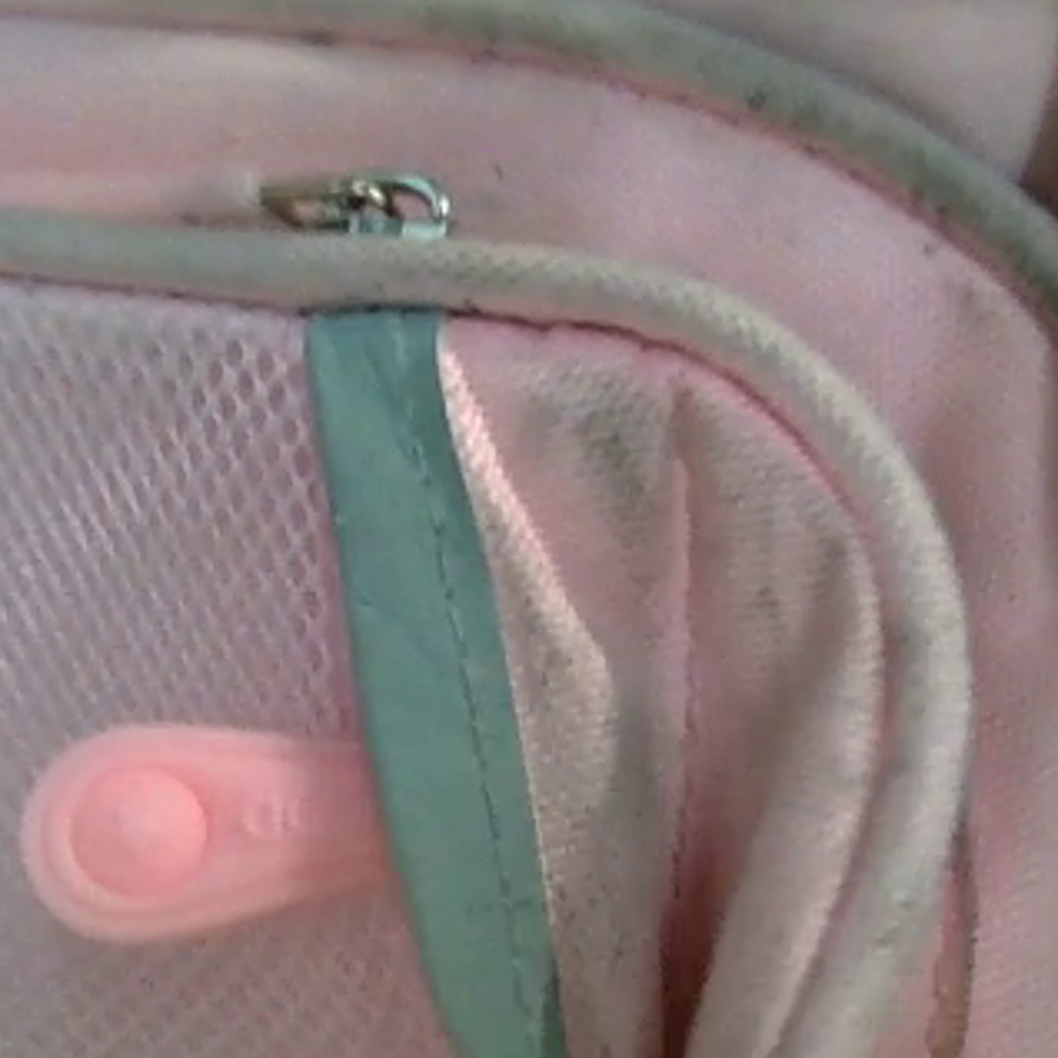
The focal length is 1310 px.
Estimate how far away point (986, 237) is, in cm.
10.4
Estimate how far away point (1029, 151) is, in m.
0.107
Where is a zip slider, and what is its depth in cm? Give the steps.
Position in the image: (367, 204)
Edge pixels: (264, 206), (450, 206)
Span in pixels = 450 - 264 = 186 px
Actual span ≈ 1.6 cm
Distance = focal length · actual span / span in pixels = 1310 · 1.6 / 186 = 11.3 cm
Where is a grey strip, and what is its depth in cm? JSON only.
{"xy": [427, 630], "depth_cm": 9.4}
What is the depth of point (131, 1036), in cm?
10.4
